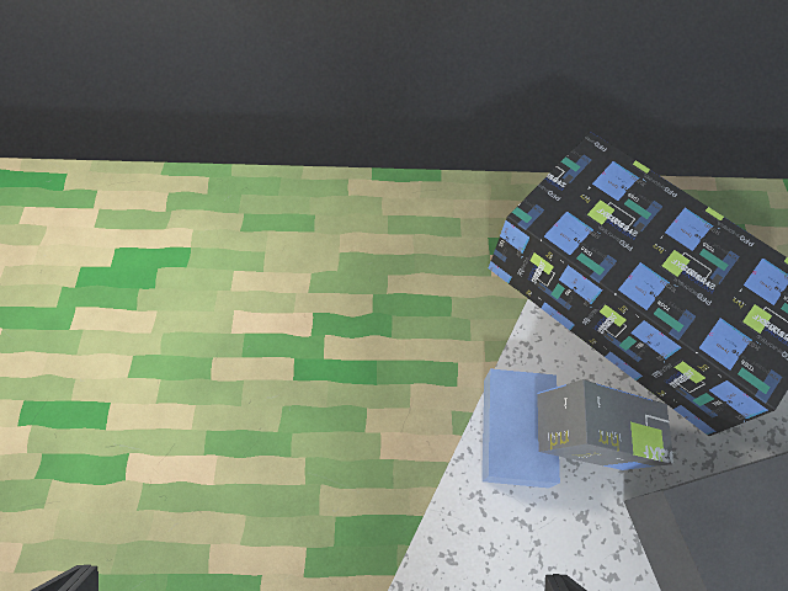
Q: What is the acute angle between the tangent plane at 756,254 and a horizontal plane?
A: About 0 deg
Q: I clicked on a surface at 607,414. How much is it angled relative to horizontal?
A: About 27 deg
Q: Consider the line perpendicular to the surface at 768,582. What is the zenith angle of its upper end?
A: About 0 deg
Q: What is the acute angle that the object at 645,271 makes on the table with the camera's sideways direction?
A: About 42 deg
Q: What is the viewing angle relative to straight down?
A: About 25 deg
